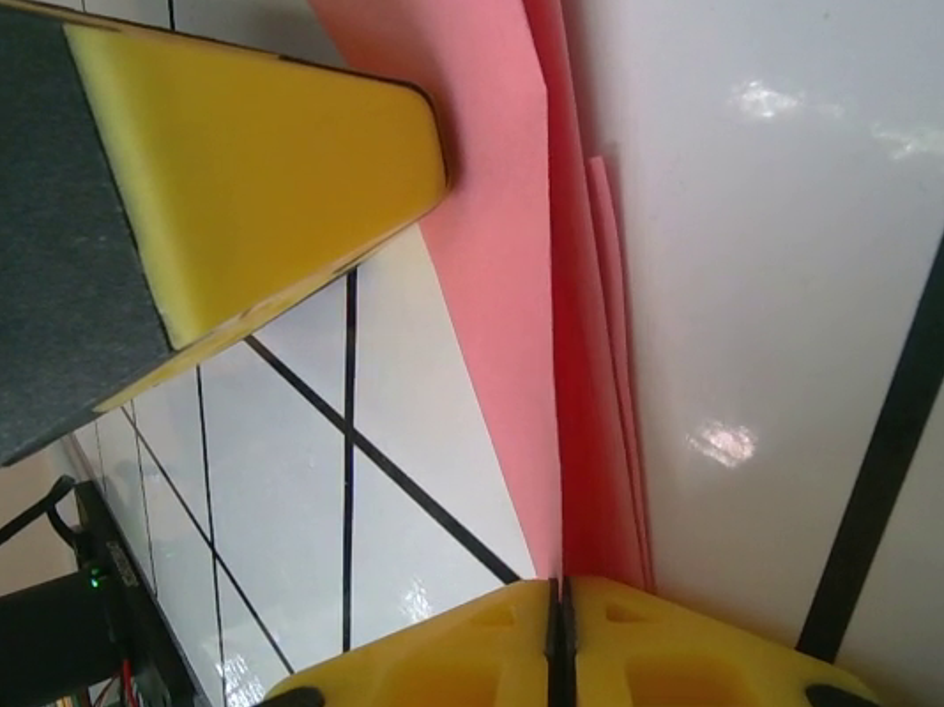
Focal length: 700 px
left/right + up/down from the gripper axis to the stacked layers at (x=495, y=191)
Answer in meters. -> left 0.009 m and up 0.051 m
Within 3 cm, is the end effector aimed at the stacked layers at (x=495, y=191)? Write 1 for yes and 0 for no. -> 0
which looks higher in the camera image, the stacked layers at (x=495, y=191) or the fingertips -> the stacked layers at (x=495, y=191)
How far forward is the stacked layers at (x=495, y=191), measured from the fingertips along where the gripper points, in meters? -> 0.024 m
